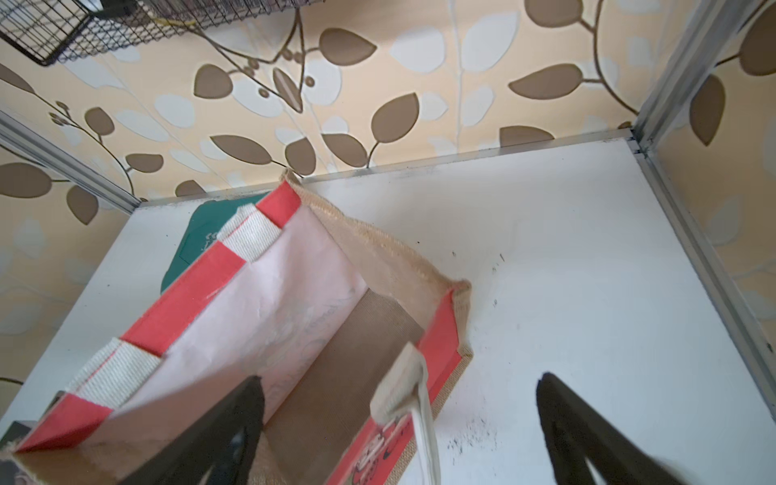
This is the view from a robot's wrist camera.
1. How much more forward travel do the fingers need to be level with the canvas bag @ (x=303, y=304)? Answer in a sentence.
For the fingertips to be even with the canvas bag @ (x=303, y=304), the arm must advance 7.7 inches.
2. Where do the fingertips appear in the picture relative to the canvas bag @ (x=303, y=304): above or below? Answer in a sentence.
In the picture, the fingertips are below the canvas bag @ (x=303, y=304).
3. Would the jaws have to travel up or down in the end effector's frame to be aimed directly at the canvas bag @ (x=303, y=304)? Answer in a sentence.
In gripper coordinates, pointing straight at the canvas bag @ (x=303, y=304) requires the gripper to move down.
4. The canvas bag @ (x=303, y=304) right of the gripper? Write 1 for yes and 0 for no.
0
